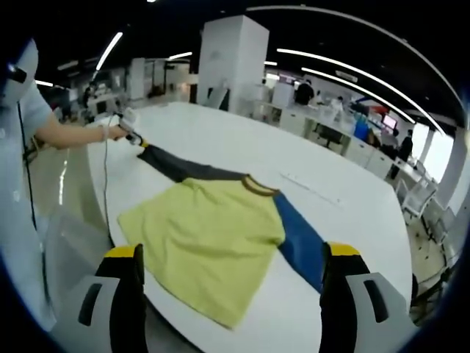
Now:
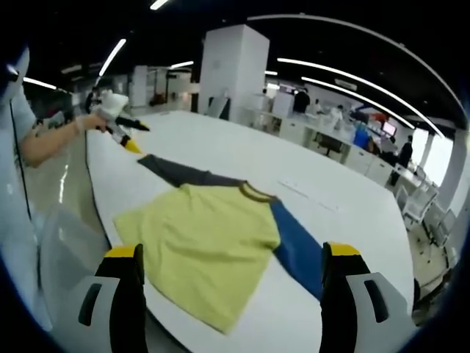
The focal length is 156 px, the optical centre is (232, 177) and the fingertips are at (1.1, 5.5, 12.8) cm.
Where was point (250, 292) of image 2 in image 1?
[254, 288]
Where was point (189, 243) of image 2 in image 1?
[193, 239]
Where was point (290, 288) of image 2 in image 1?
[294, 284]
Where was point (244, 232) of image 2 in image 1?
[248, 228]
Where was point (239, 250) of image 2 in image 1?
[244, 246]
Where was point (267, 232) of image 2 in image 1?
[272, 227]
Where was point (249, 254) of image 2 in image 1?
[253, 250]
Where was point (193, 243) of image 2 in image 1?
[197, 239]
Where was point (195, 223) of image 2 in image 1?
[199, 219]
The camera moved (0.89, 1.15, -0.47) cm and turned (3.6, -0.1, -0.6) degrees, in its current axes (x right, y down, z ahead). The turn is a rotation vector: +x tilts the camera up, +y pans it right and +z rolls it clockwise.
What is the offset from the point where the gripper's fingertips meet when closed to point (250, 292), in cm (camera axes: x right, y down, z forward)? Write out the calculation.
Same point in image 1: (254, 288)
Lens distortion: too large to triangulate
Depth ≈ 23.5 cm
Right of the camera ≈ 3.4 cm
Down from the camera ≈ 21.7 cm
From the fingertips = (right, down, depth) − fingertips = (3.4, 21.7, 23.5) − (1.1, 5.5, 12.8) = (2.3, 16.2, 10.7) cm
Between the fingers? no
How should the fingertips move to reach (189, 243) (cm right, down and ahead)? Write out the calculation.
Same point in image 1: (193, 239)
Lens distortion: small
Without the rotation = (193, 239) rotated by (-3.6, 0.1, 0.6) degrees = (192, 250)
Shift in y = 250 − 243 = 7 px, too small to triangulate
Depth ≈ 31.0 cm
Right of the camera ≈ -9.4 cm
Down from the camera ≈ 14.3 cm
From the fingertips = (right, down, depth) − fingertips = (-9.4, 14.3, 31.0) − (1.1, 5.5, 12.8) = (-10.5, 8.8, 18.2) cm
Between the fingers? no
